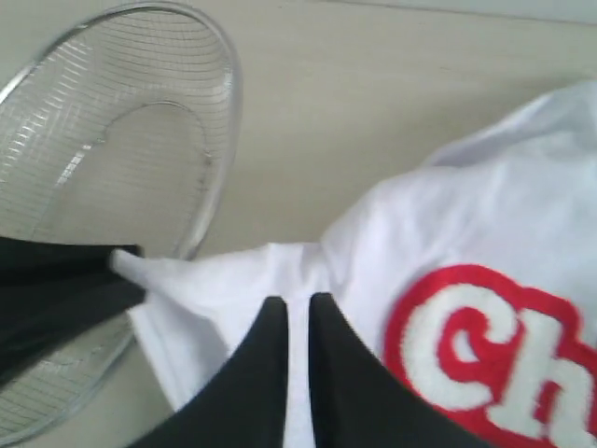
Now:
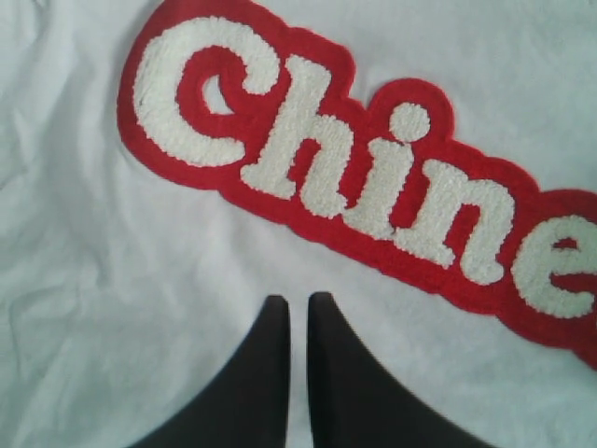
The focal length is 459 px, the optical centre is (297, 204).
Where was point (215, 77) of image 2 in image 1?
[464, 331]
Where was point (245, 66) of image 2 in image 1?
[488, 321]
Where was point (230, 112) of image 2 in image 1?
[477, 360]
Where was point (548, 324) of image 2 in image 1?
out of view
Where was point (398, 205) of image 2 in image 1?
out of view
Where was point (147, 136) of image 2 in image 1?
[413, 388]
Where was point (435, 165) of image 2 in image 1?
out of view
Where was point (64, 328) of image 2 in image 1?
out of view
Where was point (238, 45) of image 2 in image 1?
[482, 304]
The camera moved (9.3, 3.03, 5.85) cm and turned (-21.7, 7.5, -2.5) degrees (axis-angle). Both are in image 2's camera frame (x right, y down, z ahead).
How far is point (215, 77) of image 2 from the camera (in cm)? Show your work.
In image 1: (464, 331)
Lens distortion: small
Without the rotation = (464, 331) rotated by (21.7, -7.5, 2.5) degrees = (392, 158)
Parallax in x = 392 - 215 = 177 px
Pixels from centre = 392 - 297 = 95 px
Depth = (focal length × move right - pixels from centre × move ahead) / parallax = (459 × 9.3 - 95 × 5.85) / 177 = (4268.7 - 555.75) / 177 = 3712.95 / 177 = 21.0 cm
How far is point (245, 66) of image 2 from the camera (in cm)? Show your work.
In image 1: (488, 321)
Lens distortion: small
Without the rotation = (488, 321) rotated by (21.7, -7.5, 2.5) degrees = (415, 149)
Parallax in x = 415 - 245 = 170 px
Pixels from centre = 415 - 297 = 118 px
Depth = (focal length × move right - pixels from centre × move ahead) / parallax = (459 × 9.3 - 118 × 5.85) / 170 = (4268.7 - 690.3) / 170 = 3578.4 / 170 = 21.0 cm
